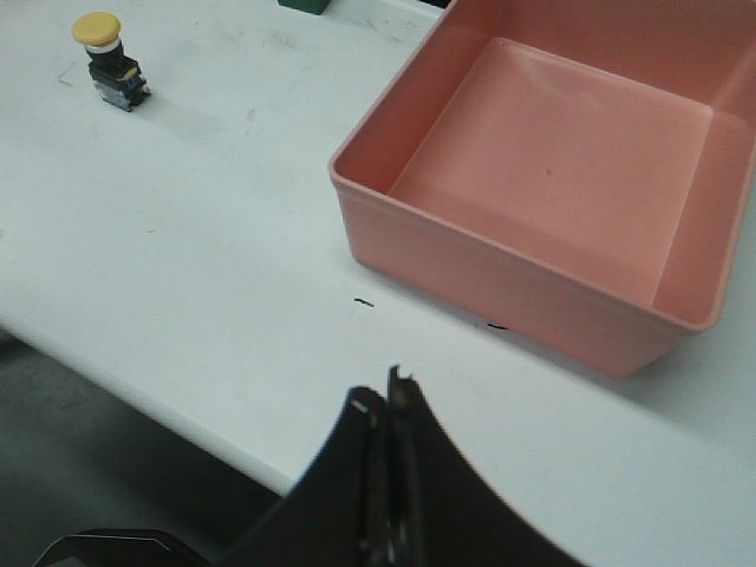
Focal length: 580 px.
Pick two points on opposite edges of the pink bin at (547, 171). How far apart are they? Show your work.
True span: about 25.3 cm
Opposite edges: (337, 188), (748, 188)
Apparent span = 748 - 337 = 411 px
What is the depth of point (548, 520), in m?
0.350
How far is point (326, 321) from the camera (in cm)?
42.0
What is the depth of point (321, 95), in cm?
54.4
